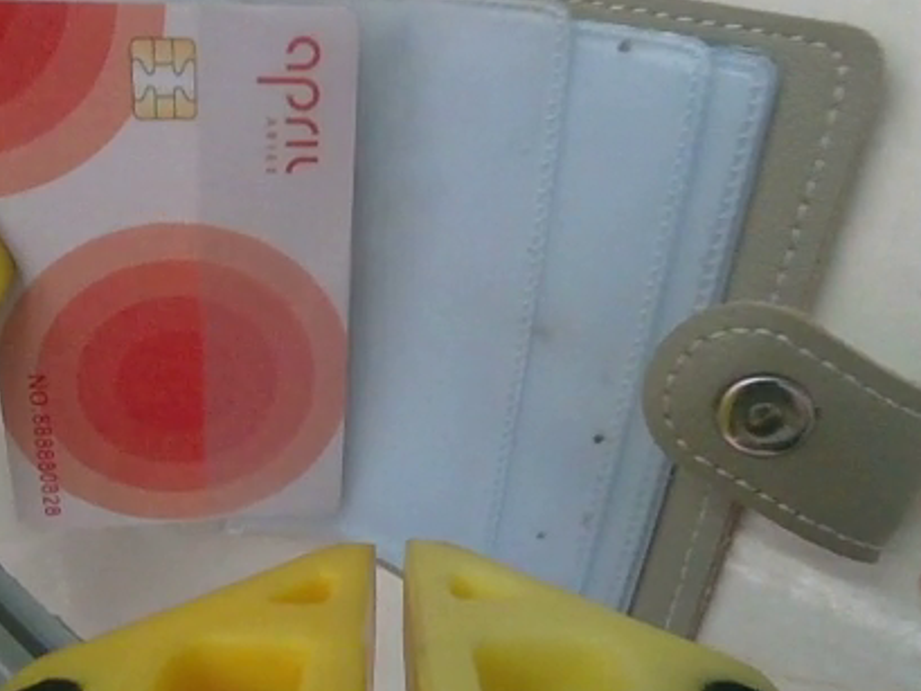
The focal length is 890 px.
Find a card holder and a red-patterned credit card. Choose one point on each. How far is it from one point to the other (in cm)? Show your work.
Card holder: at (669, 185), depth ≈ 11.8 cm
Red-patterned credit card: at (161, 147), depth ≈ 12.5 cm
Difference in the image plane ≈ 7.0 cm
Depth difference = 12.5 − 11.8 = 0.7 cm
Distance = √(difference in the image plane² + depth difference²) = √(7.0² + 0.7²) = 7.0 cm
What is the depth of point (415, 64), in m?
0.133
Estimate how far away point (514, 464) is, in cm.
13.6
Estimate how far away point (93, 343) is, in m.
0.136
